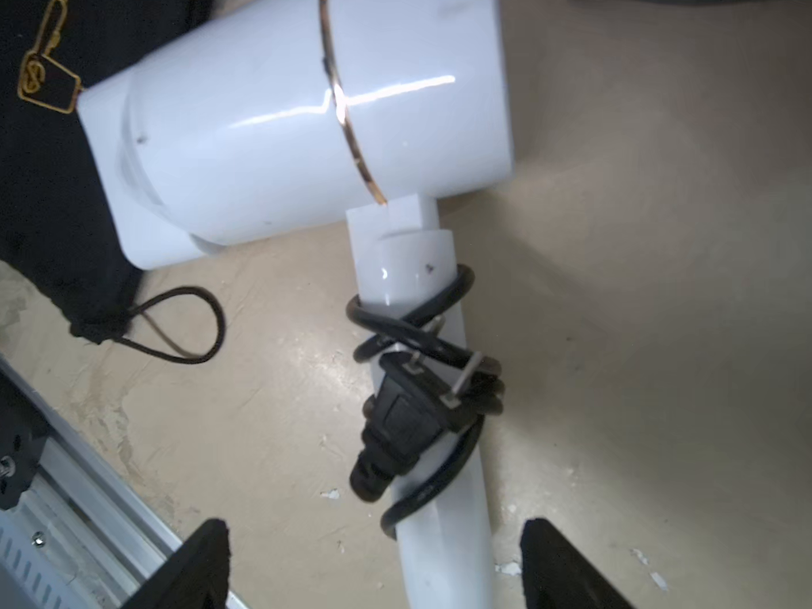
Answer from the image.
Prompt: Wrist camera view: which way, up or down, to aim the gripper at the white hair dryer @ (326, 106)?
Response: Camera frame says up.

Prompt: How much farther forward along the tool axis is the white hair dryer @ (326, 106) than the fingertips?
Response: The white hair dryer @ (326, 106) is 0.059 meters ahead.

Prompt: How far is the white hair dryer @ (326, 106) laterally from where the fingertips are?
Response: Approximately 0.015 meters left.

